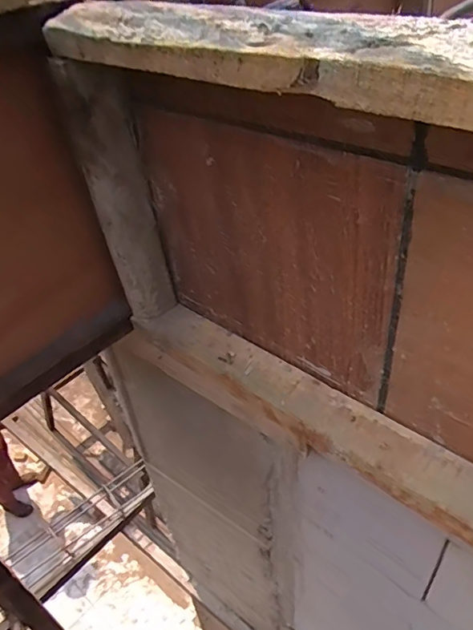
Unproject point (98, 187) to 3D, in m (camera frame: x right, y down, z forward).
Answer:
(-0.153, -0.142, 0.553)

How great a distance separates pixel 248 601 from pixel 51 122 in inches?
52.98

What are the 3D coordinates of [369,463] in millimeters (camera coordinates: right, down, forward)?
(134, 149, 500)

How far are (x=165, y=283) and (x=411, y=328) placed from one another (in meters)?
0.342

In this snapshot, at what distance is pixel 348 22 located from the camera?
30.6cm

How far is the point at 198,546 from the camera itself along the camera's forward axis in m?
1.380

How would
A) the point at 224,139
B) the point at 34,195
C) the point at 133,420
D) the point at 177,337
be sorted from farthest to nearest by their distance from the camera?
the point at 133,420 > the point at 177,337 > the point at 34,195 > the point at 224,139

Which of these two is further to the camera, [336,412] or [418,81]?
[336,412]

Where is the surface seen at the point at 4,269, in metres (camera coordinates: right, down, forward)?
(-0.268, -0.052, 0.577)

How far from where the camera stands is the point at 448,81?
0.254 m

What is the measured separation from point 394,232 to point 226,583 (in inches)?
51.23

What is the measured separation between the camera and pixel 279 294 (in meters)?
0.549

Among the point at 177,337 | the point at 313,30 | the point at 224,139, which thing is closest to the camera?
the point at 313,30

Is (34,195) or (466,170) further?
(34,195)

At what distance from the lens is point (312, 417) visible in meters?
0.544

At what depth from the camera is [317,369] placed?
0.573 metres

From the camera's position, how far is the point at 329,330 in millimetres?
527

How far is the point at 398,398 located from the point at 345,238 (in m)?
0.186

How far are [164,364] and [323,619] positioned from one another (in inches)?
30.72

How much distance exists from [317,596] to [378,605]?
13.4cm

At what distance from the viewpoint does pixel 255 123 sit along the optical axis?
419 mm

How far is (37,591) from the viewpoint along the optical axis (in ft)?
4.959

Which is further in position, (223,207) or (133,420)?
(133,420)
